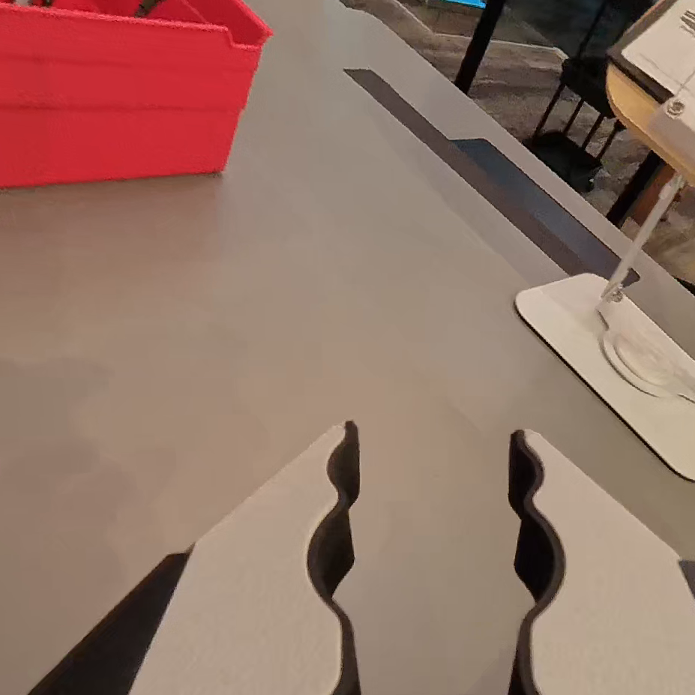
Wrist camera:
What is the depth value of the spot at pixel (88, 221)? Answer: 42.7 cm
Report the depth value at the spot at pixel (418, 484). Answer: 35.0 cm
Can you measure the spot at pixel (215, 249) to the spot at pixel (337, 512)? Answer: 36.9 cm
